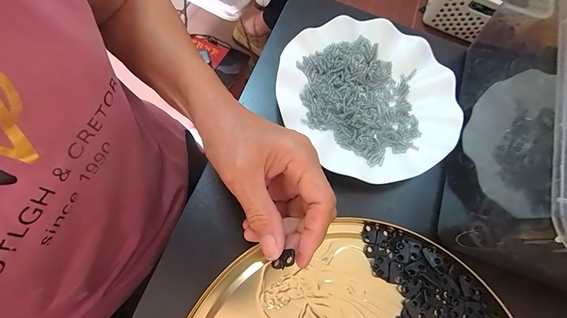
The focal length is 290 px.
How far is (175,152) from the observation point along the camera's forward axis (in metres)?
0.39

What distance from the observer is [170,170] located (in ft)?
1.21

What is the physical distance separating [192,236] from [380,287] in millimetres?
241

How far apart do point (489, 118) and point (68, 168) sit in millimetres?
375

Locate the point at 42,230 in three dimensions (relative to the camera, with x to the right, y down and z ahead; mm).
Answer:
(-161, 48, 196)

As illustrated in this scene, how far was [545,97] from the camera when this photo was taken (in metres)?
0.30

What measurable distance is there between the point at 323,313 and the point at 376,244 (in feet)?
0.25

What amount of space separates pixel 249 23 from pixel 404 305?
1.05 m

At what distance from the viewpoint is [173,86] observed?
26.3 centimetres

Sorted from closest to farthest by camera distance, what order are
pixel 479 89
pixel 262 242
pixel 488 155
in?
pixel 262 242
pixel 488 155
pixel 479 89

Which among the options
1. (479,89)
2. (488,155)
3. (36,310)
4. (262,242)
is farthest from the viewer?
(479,89)

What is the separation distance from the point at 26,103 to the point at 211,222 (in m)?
0.25

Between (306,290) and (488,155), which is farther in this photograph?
(488,155)

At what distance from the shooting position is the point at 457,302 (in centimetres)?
25.2

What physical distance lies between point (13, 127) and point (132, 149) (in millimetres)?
104

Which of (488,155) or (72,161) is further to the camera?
(488,155)

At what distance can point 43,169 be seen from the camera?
0.19m

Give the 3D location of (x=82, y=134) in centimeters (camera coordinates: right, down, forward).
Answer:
(-13.9, -1.7, 20.4)

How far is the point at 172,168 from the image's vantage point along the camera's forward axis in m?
0.37

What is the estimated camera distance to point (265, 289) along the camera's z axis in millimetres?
247

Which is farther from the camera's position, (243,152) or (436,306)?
(436,306)

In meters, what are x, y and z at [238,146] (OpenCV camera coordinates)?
(-0.031, -0.009, 0.203)

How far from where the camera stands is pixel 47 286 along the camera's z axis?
8.88 inches
